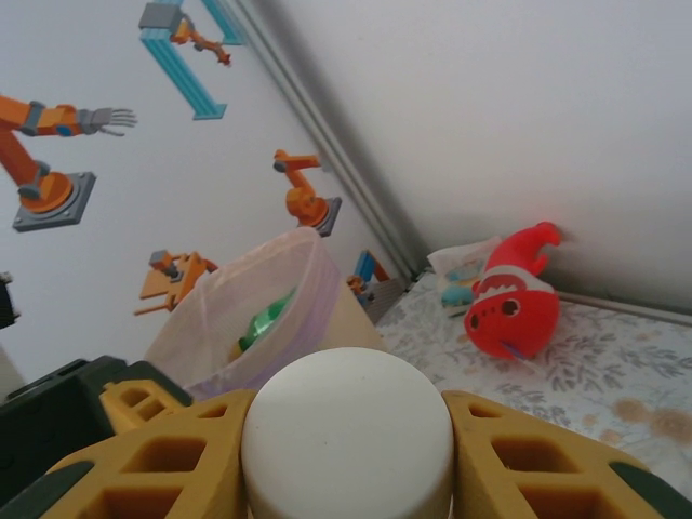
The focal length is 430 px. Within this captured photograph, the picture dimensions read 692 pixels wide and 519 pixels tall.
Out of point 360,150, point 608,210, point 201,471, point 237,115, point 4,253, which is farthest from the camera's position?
point 360,150

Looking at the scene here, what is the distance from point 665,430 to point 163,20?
2.722 feet

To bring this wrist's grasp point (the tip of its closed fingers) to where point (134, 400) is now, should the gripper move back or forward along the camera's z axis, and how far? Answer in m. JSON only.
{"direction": "forward", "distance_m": 0.094}

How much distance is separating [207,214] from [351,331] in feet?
1.247

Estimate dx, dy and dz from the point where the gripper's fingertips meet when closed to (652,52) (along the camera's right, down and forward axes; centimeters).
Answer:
(27.5, -22.0, 28.7)

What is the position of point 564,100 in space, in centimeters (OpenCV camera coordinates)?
(24.3, -17.7, 47.1)

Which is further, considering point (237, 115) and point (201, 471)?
point (237, 115)

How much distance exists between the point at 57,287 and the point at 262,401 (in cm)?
66.8

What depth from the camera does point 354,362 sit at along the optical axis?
0.090 m

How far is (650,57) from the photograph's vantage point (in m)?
0.386

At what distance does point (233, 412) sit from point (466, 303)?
2.132ft

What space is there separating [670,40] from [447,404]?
0.441 metres

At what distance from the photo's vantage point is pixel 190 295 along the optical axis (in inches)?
23.61

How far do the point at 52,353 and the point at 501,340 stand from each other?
636mm

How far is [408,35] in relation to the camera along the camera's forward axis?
1.863 ft

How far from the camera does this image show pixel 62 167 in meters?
0.600

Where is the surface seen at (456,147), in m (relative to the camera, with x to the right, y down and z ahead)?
(0.167, -0.169, 0.649)

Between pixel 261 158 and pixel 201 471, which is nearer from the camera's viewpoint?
pixel 201 471

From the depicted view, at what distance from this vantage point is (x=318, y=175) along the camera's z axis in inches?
31.72

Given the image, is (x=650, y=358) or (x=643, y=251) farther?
(x=643, y=251)

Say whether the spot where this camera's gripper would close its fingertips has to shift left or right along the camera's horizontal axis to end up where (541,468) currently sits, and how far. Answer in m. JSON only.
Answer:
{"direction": "right", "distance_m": 0.032}

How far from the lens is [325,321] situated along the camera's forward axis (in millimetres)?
419

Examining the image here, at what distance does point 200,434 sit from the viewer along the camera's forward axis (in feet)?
0.236

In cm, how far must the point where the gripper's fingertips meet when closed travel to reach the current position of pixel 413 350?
64.2

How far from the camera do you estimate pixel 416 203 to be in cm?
83.5

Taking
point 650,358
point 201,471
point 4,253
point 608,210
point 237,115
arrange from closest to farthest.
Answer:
point 201,471, point 650,358, point 608,210, point 4,253, point 237,115

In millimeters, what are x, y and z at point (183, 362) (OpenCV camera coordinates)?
(-213, 135, 551)
